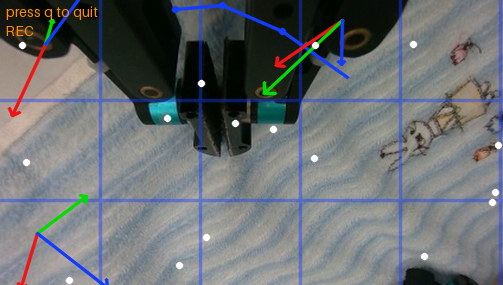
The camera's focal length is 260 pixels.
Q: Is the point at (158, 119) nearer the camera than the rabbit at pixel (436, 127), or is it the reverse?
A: The point at (158, 119)
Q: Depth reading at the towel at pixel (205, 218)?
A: 5.6 inches
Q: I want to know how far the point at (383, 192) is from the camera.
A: 6.1 inches
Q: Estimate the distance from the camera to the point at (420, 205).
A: 6.5 inches
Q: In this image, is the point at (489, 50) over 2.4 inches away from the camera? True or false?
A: True
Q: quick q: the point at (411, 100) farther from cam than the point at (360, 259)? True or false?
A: False
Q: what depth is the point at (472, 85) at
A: 5.4 inches
